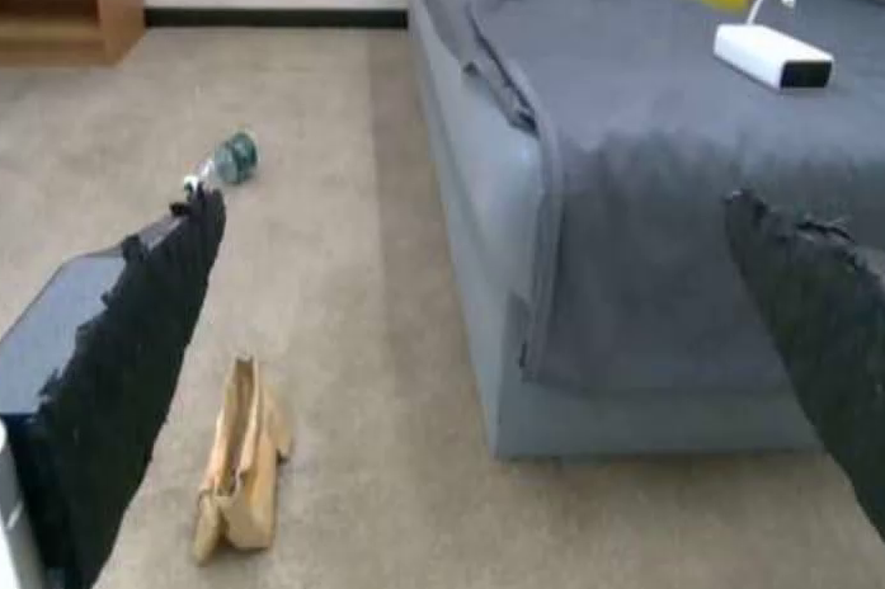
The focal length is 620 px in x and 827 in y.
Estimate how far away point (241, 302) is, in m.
0.905
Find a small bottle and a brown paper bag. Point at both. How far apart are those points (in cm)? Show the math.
Small bottle: at (226, 160), depth ≈ 114.4 cm
Brown paper bag: at (239, 466), depth ≈ 61.7 cm
Gap across the image ≈ 32.3 cm
Depth gap = 114.4 - 61.7 = 52.7 cm
Total distance = sqrt(gap across the image^2 + depth gap^2) = sqrt(32.3^2 + 52.7^2) = 61.8 cm
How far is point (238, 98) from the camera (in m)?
1.504
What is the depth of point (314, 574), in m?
0.594
